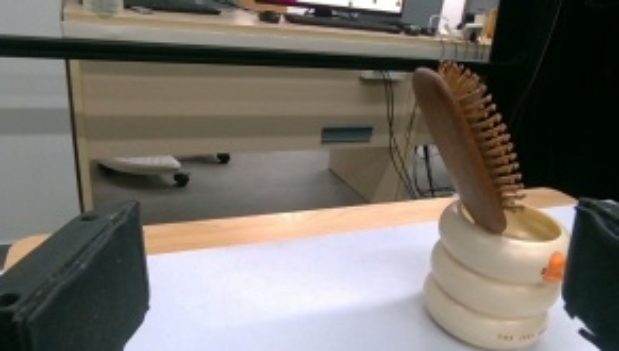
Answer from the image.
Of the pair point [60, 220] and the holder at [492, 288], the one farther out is point [60, 220].
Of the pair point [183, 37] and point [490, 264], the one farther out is point [183, 37].
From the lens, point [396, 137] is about 1.77m away.
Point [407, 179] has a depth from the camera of 1.89m.
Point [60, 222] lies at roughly 1.39m from the camera.
